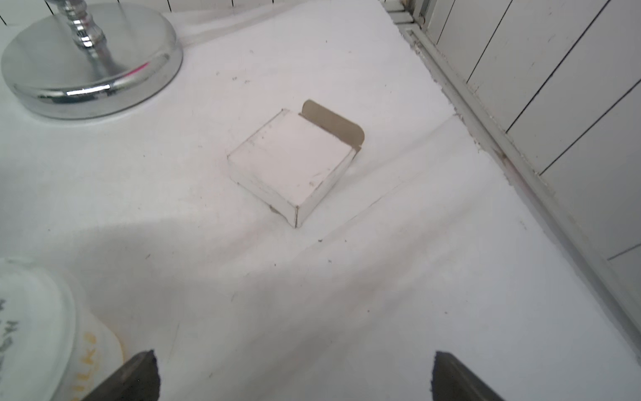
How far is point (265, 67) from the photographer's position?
0.271m

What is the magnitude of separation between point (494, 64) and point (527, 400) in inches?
11.80

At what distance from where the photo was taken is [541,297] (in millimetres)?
178

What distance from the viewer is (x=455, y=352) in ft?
0.504

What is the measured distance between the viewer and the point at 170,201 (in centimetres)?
17.9

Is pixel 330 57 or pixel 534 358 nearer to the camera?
pixel 534 358

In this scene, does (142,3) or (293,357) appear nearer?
(293,357)

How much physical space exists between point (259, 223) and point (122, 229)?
8.4 centimetres

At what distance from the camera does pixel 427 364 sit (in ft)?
0.488

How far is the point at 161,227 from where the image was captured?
0.168m

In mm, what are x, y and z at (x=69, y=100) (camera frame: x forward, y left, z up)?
(212, 203, 75)

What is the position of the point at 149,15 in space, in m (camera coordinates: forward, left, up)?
(0.283, 0.179, 0.180)

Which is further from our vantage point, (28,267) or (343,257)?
(343,257)

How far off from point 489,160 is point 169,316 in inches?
9.98

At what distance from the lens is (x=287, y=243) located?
0.176 m

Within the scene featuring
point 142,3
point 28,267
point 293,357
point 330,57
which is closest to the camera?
point 28,267

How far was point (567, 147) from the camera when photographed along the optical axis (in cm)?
26.3

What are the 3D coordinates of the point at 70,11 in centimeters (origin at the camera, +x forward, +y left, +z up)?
(22.5, 21.3, 15.0)

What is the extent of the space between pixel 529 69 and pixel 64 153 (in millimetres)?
407

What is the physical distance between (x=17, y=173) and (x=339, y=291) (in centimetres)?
23.3

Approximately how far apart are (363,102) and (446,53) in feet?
0.667

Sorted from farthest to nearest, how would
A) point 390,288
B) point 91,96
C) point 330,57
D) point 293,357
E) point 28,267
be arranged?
1. point 330,57
2. point 91,96
3. point 390,288
4. point 293,357
5. point 28,267

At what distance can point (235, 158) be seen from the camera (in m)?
0.186
